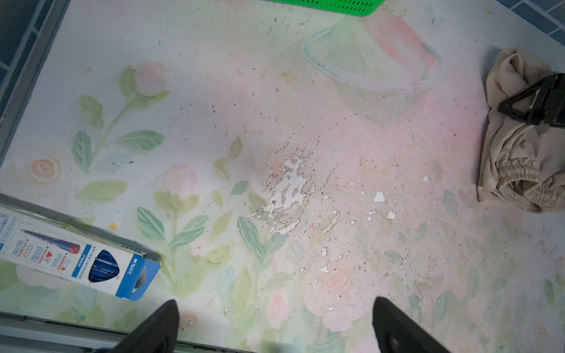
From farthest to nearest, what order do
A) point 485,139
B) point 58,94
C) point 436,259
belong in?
1. point 485,139
2. point 436,259
3. point 58,94

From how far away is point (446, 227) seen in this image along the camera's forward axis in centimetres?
35.4

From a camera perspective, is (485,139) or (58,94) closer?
(58,94)

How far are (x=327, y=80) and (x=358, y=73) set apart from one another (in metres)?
0.059

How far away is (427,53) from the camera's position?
36.4 cm

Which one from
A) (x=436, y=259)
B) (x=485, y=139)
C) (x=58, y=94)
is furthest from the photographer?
(x=485, y=139)

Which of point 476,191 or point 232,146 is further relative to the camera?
point 476,191

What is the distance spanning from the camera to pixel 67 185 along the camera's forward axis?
234mm

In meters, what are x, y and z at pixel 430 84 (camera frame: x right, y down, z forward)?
(0.282, -0.182, 0.362)

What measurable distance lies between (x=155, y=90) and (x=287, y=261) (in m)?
0.282

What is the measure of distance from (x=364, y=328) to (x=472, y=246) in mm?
254

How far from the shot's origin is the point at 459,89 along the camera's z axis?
0.378 metres

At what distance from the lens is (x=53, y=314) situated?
223mm

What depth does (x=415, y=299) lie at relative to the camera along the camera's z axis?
1.092ft

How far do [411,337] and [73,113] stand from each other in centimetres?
36.3

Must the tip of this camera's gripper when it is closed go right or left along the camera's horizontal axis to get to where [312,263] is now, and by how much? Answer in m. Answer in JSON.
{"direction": "right", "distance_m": 0.056}

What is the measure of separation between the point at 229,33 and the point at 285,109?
4.98 inches

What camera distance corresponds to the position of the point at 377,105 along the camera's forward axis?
33.4 cm

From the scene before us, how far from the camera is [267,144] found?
28.9 centimetres

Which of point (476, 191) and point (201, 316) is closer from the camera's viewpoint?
point (201, 316)

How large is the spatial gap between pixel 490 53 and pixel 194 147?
59.6cm

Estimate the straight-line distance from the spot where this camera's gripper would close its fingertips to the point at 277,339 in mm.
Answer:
237

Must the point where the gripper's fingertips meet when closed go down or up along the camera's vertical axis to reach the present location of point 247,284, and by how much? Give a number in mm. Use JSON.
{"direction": "down", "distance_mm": 70}

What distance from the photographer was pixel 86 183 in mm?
239

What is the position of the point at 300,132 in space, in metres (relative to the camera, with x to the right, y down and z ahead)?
(0.038, -0.082, 0.301)

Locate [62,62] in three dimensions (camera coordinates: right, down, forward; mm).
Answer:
(-257, -146, 239)

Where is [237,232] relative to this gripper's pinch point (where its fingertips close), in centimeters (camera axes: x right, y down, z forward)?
(-5.2, 0.3, 18.1)
